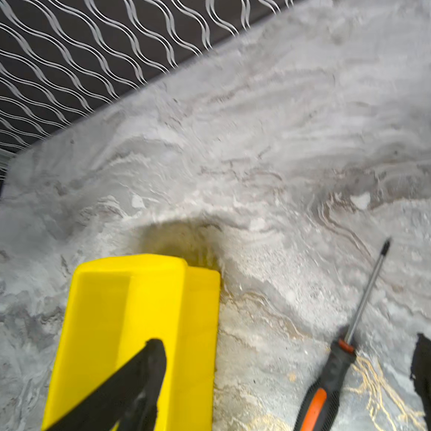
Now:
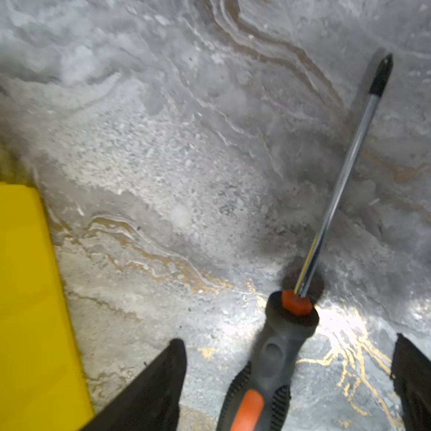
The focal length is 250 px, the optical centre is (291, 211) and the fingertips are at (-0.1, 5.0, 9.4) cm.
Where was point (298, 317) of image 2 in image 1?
[347, 351]
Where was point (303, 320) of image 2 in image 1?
[350, 352]
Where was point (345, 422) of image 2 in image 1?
out of view
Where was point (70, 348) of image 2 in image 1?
[212, 365]
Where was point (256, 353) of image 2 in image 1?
[323, 372]
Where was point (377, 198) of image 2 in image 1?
[386, 298]
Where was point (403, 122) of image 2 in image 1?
[396, 266]
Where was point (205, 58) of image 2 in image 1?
[312, 229]
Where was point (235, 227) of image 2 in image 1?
[317, 304]
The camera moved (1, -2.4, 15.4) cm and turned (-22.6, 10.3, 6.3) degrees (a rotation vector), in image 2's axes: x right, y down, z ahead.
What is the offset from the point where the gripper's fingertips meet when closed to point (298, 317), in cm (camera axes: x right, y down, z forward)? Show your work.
In image 1: (347, 351)
Lens distortion: small, but non-square pixels can throw off triangulation
Depth ≈ 10.8 cm
Right of the camera ≈ 0.3 cm
Down from the camera ≈ 4.3 cm
From the fingertips = (right, down, depth) - fingertips = (0.3, 4.3, 10.8) - (-0.1, 5.0, 9.4) = (0.4, -0.7, 1.4) cm
Is that point where the fingertips would close? no
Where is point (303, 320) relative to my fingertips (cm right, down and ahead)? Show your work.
In image 1: (350, 352)
Lens distortion: small, but non-square pixels can throw off triangulation
Depth ≈ 10.7 cm
Right of the camera ≈ 0.5 cm
Down from the camera ≈ 4.4 cm
From the fingertips = (right, down, depth) - fingertips = (0.5, 4.4, 10.7) - (-0.1, 5.0, 9.4) = (0.6, -0.6, 1.3) cm
Is that point where the fingertips would close? maybe
